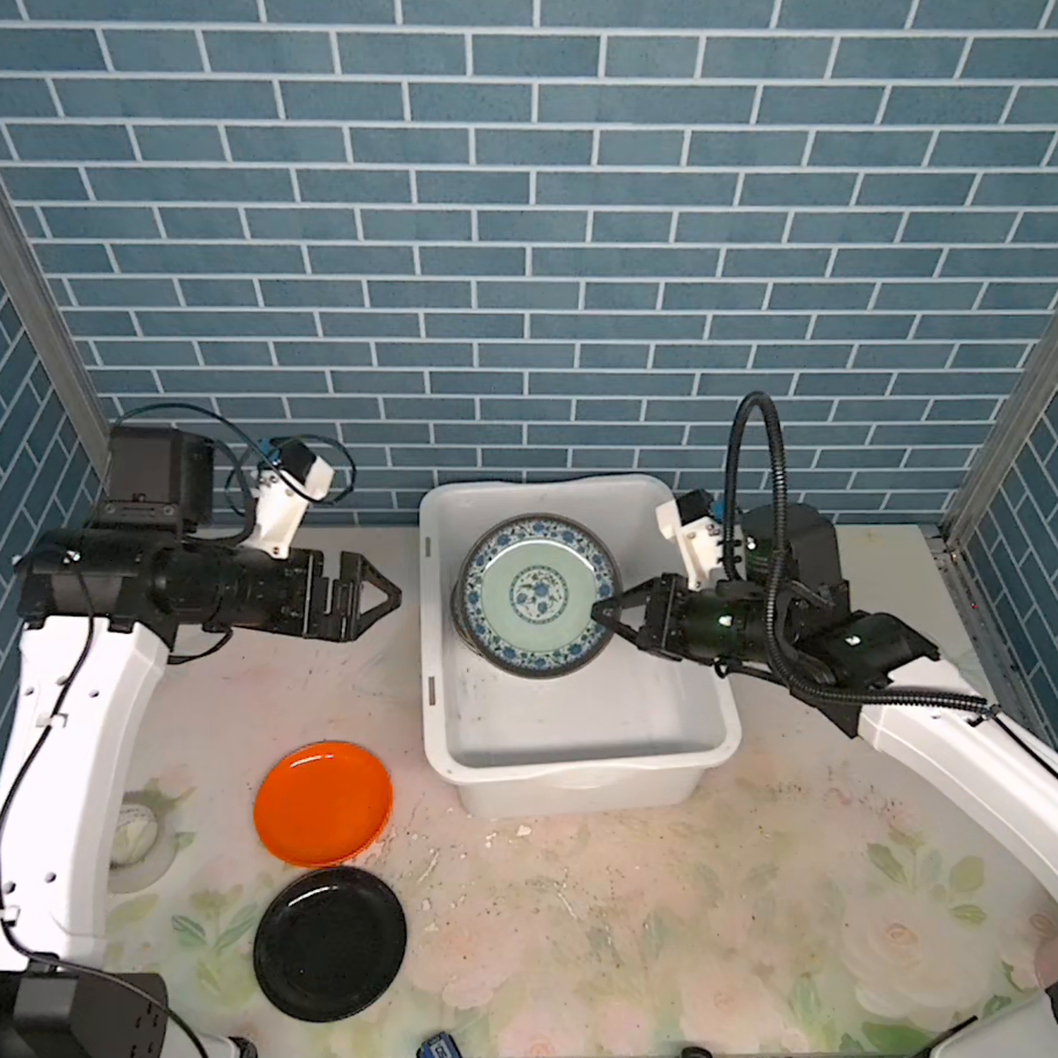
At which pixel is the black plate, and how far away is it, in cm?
(332, 940), 85.6 cm
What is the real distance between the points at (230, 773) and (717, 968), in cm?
57.6
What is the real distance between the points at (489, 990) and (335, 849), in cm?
21.8
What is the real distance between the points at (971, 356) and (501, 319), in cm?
58.5
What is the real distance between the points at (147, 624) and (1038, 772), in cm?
51.8
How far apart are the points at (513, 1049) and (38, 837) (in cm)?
53.9
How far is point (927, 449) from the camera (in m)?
1.167
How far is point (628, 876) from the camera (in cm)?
91.2
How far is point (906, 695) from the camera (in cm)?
55.2
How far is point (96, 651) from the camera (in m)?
0.458
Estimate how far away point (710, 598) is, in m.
0.699
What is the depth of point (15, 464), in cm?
96.0
